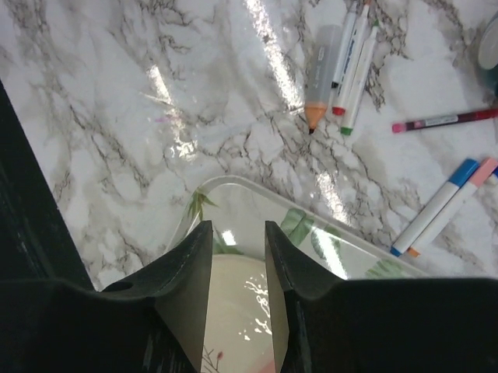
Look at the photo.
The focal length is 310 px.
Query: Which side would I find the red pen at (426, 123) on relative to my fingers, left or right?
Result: right
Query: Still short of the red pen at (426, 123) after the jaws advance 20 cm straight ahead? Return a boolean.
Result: False
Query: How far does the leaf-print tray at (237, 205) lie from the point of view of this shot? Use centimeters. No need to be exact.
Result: 33
